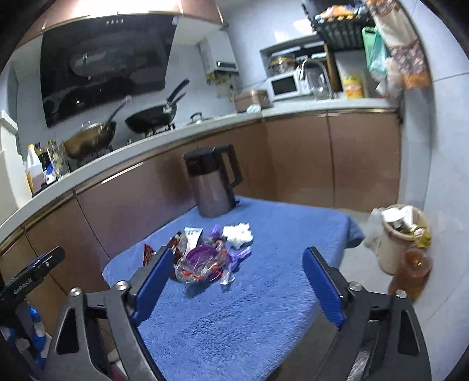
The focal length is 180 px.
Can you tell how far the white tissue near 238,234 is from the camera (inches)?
18.6
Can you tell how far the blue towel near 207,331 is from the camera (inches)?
9.8
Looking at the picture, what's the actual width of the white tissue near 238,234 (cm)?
7.1
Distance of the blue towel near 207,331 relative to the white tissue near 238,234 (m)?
0.266
